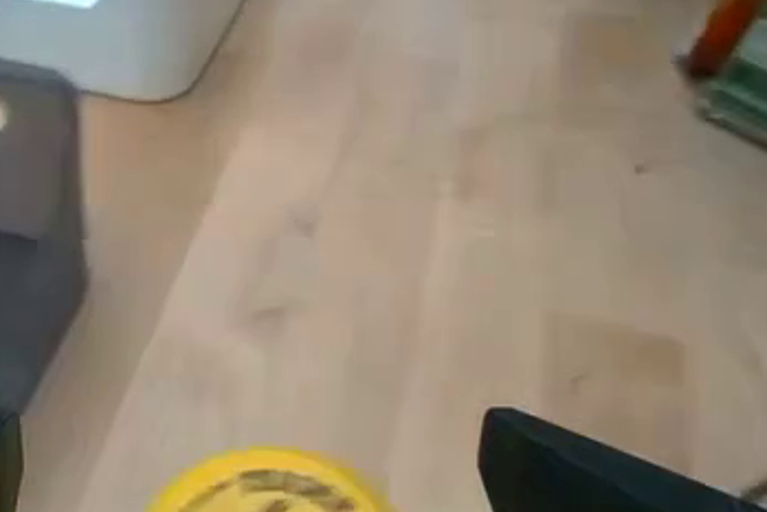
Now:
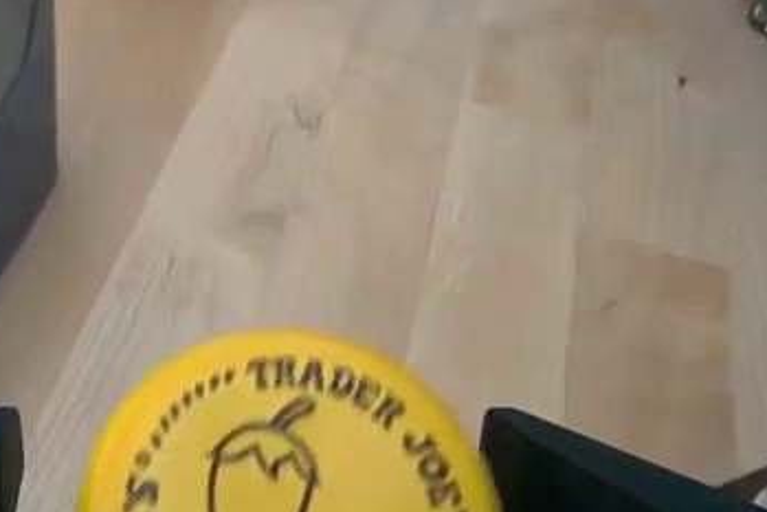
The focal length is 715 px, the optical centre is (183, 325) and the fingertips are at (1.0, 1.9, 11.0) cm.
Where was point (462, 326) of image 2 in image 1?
[446, 402]
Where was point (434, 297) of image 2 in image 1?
[420, 378]
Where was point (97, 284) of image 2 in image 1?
[125, 383]
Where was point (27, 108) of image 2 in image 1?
[63, 240]
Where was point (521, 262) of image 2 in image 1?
[498, 343]
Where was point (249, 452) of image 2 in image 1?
out of view
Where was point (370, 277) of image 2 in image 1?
[363, 363]
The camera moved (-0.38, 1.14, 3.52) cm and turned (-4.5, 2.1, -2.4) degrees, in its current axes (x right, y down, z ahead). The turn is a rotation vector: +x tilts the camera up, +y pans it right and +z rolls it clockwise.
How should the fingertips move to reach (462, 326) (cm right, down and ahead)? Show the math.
In image 1: (446, 402)
Lens distortion: small
Without the rotation = (446, 402) rotated by (4.5, -2.1, 2.4) degrees = (413, 355)
Disparity in x = 413 - 462 = -49 px
Pixels from centre = 413 - 183 = 230 px
Depth = (focal length * move right - pixels from centre * move ahead) / disparity = (715 * (-0.38) - 230 * 3.52) / (-49) = (-271.7 - 809.6) / (-49) = -1081.3 / (-49) = 22.1 cm
Right of the camera = (x - centre x) * depth / focal length = (462 - 183) * 22.1 / 715 = 8.6 cm
Down from the camera = (y - centre y) * depth / focal length = (326 - 325) * 22.1 / 715 = 0.0 cm
From the fingertips = (right, down, depth) - fingertips = (8.6, 0.0, 22.1) - (1.0, 1.9, 11.0) = (7.6, -1.9, 11.1) cm
Is that point where the fingertips would close? no
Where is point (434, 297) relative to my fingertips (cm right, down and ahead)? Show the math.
In image 1: (420, 378)
Lens distortion: small
Without the rotation = (420, 378) rotated by (4.5, -2.1, 2.4) degrees = (389, 331)
Disparity in x = 389 - 434 = -45 px
Pixels from centre = 389 - 183 = 206 px
Depth = (focal length * move right - pixels from centre * move ahead) / disparity = (715 * (-0.38) - 206 * 3.52) / (-45) = (-271.7 - 725.12) / (-45) = -996.82 / (-45) = 22.2 cm
Right of the camera = (x - centre x) * depth / focal length = (434 - 183) * 22.2 / 715 = 7.8 cm
Down from the camera = (y - centre y) * depth / focal length = (297 - 325) * 22.2 / 715 = -0.9 cm
From the fingertips = (right, down, depth) - fingertips = (7.8, -0.9, 22.2) - (1.0, 1.9, 11.0) = (6.8, -2.8, 11.2) cm
Is that point where the fingertips would close? no
